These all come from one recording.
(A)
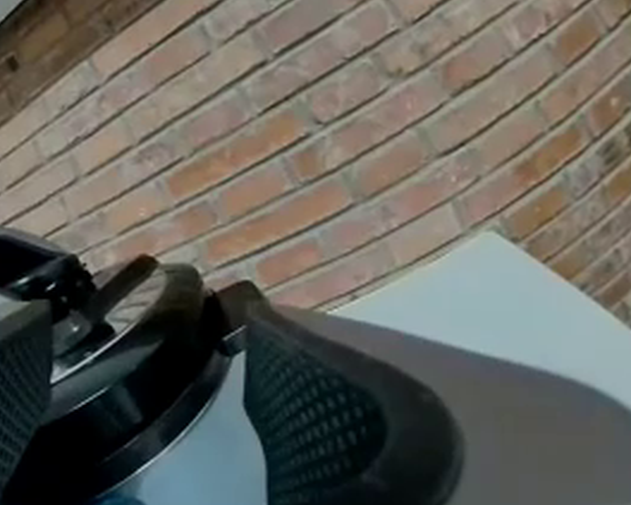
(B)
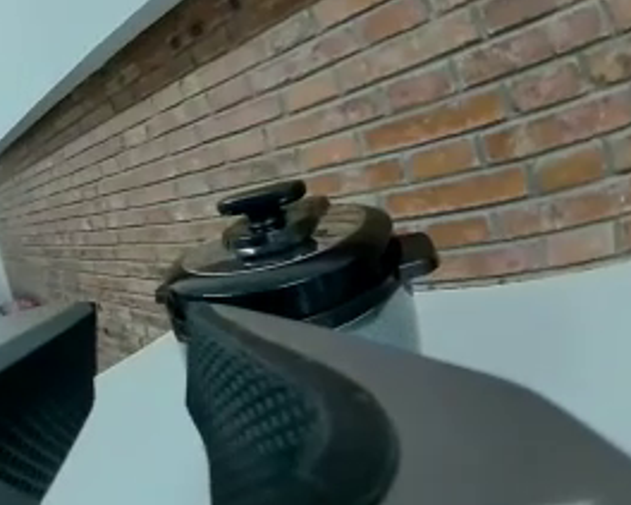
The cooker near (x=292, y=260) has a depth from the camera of 0.329 meters.
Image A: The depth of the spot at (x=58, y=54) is 0.415 meters.
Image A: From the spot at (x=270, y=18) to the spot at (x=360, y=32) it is 0.125 meters.
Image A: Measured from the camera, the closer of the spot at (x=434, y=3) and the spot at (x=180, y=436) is the spot at (x=180, y=436).
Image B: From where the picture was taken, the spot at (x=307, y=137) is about 0.686 meters away.
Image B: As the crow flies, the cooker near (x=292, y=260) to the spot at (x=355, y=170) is 0.389 meters.
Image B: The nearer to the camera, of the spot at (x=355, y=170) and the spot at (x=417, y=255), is the spot at (x=417, y=255).
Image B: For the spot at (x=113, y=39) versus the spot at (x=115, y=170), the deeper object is the spot at (x=115, y=170).
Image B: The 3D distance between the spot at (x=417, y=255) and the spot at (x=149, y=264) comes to 0.904 meters.
